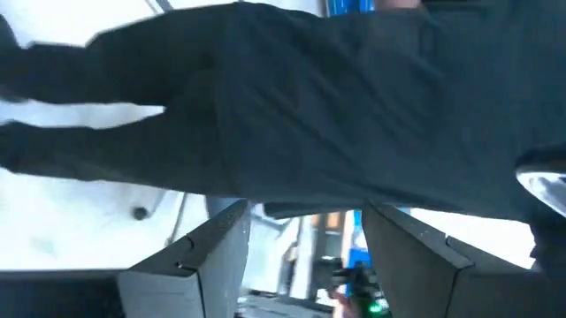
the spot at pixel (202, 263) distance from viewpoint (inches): 2.4
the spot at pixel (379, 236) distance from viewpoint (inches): 3.6
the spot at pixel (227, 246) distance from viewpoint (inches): 2.9
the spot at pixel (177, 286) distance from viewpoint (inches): 1.9
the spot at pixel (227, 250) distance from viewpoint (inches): 2.9
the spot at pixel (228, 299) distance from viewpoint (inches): 3.1
